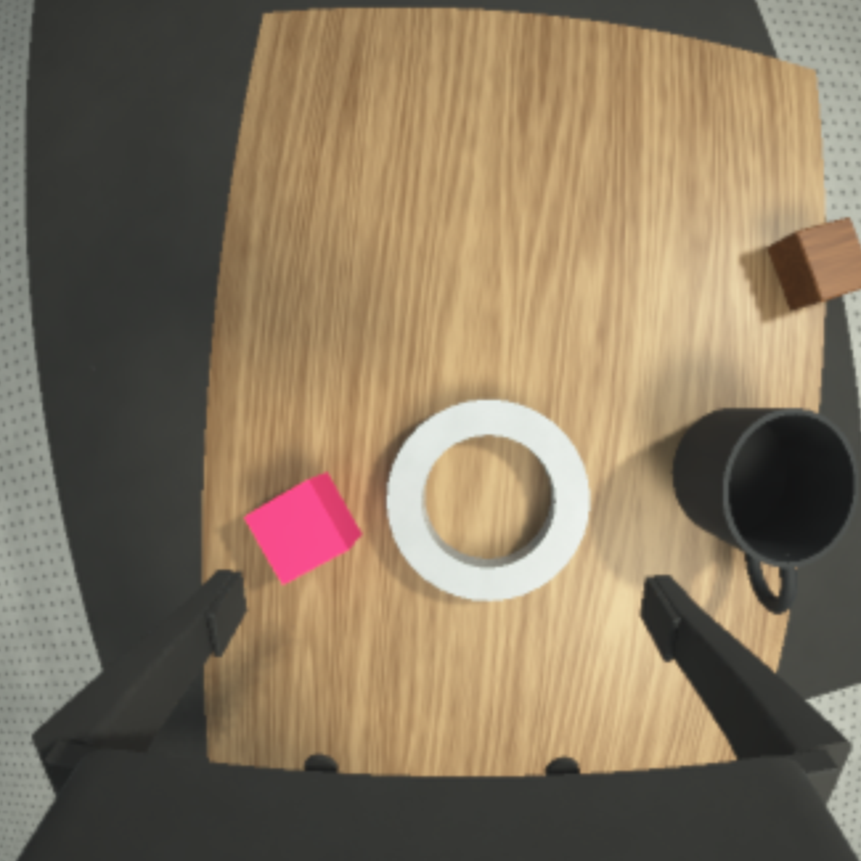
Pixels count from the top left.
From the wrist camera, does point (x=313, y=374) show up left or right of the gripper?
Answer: Left.
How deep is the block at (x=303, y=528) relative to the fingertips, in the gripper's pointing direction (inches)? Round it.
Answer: 7 in.
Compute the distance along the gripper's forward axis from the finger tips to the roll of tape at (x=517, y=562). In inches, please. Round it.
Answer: 7 in.
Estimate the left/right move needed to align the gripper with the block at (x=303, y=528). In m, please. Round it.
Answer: Left by 0.08 m.
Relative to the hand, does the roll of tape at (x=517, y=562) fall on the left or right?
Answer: Right.
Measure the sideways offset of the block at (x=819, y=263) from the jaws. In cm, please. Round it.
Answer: Right by 22 cm.
